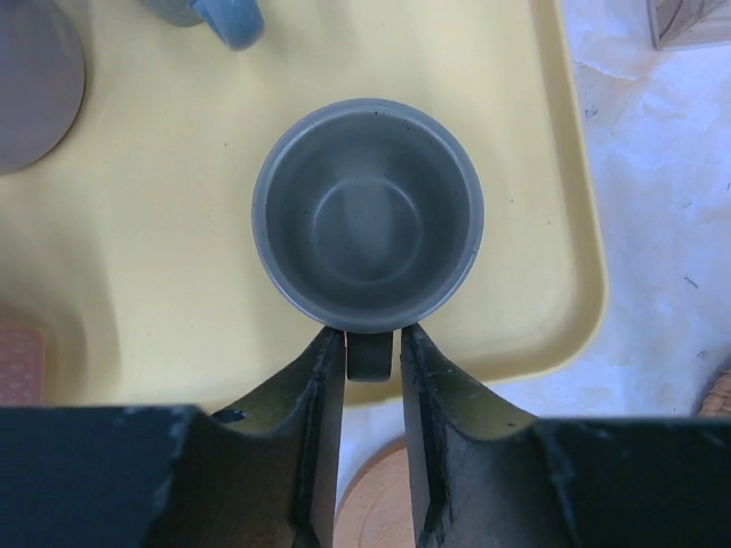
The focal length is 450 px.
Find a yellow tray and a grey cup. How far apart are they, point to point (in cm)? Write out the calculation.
Yellow tray: at (149, 228), depth ~ 17.8 cm
Grey cup: at (366, 223), depth ~ 15.1 cm
Difference in the image plane ~ 8.7 cm
Depth difference = 17.8 - 15.1 = 2.7 cm
Straight-line distance = sqrt(difference in the image plane**2 + depth difference**2) = sqrt(8.7**2 + 2.7**2) = 9.1 cm
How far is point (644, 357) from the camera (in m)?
0.184
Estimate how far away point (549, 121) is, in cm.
18.1
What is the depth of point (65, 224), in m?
0.177
